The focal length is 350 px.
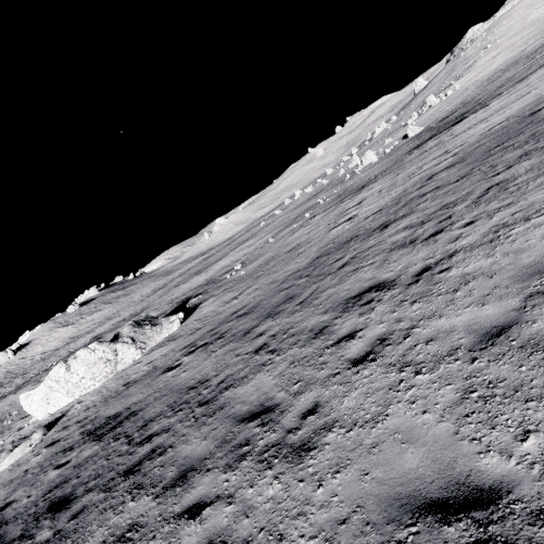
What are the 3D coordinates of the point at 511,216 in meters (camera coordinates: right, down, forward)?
(5.22, -1.21, 7.56)

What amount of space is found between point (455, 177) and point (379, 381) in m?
10.3

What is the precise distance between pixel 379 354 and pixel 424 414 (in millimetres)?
1756

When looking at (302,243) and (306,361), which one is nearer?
(306,361)

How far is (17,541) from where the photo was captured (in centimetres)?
806

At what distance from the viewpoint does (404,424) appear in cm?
451

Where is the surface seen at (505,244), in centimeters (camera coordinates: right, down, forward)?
(452, -53, 676)

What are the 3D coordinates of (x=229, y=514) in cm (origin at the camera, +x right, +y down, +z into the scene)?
(-59, 337, 493)

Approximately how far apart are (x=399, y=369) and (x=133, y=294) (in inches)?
3158

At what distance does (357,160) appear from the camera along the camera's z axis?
172ft

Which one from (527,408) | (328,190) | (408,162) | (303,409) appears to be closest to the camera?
(527,408)

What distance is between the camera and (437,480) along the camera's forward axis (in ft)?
11.9

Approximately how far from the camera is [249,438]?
20.8ft

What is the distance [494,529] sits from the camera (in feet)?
9.78

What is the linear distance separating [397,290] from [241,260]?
26.5m

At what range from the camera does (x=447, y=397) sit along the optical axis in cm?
445

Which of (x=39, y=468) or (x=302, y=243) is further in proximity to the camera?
(x=302, y=243)

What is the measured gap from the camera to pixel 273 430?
6.11 metres

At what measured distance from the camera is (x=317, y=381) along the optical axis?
662 cm

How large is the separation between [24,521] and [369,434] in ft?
31.2

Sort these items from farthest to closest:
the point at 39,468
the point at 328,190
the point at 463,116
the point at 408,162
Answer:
the point at 328,190
the point at 463,116
the point at 408,162
the point at 39,468

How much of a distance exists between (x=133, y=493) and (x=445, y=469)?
19.9 ft

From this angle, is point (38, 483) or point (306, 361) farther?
point (38, 483)
